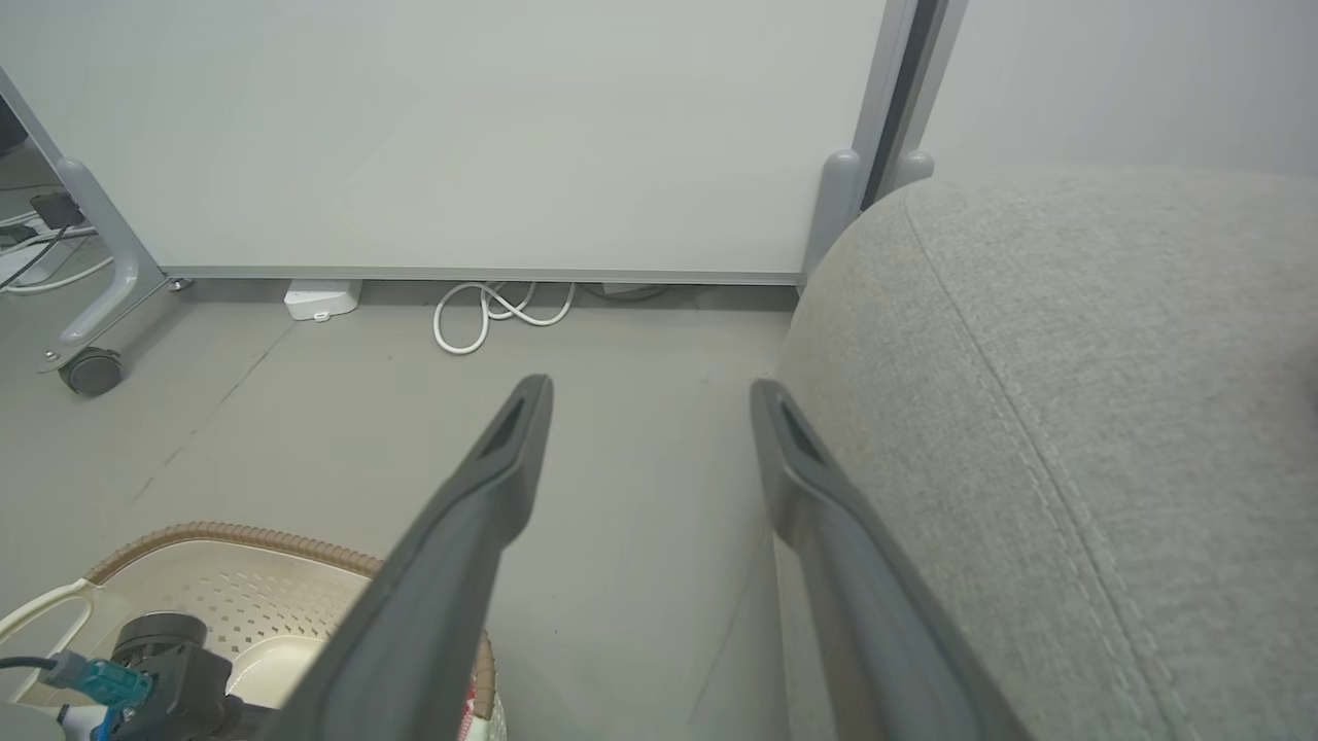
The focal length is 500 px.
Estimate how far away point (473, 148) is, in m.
0.560
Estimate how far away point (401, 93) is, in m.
0.522
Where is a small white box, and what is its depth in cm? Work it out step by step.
Pixel: (321, 300)
Endpoints: (284, 301), (358, 301)
Apparent size = 358 - 284 = 74 px
True size ≈ 10.0 cm
Depth = focal length × true size / apparent size = 500 × 10.0 / 74 = 67.6 cm
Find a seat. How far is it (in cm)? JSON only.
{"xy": [1081, 412], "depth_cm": 14.6}
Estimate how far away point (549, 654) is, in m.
0.411
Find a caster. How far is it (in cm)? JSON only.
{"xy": [91, 372], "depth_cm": 60.4}
